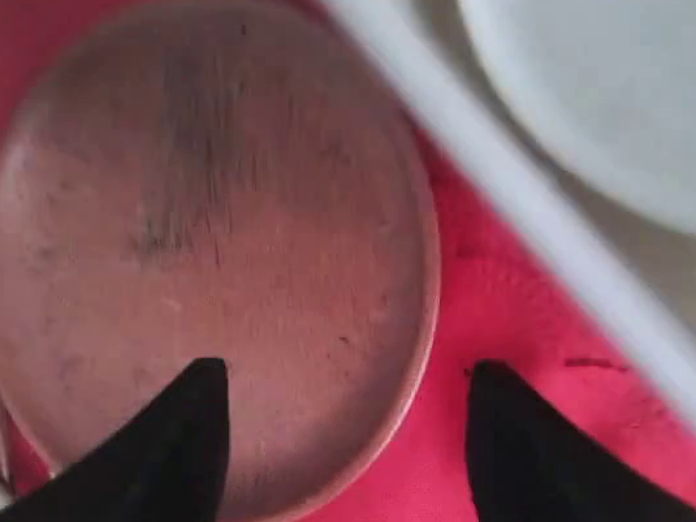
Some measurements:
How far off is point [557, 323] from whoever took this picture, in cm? 16.7 cm
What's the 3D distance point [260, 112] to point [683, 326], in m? 0.126 m
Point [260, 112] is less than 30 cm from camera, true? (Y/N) Y
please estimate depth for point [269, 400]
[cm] 19.1 cm
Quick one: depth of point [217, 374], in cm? 10.9 cm
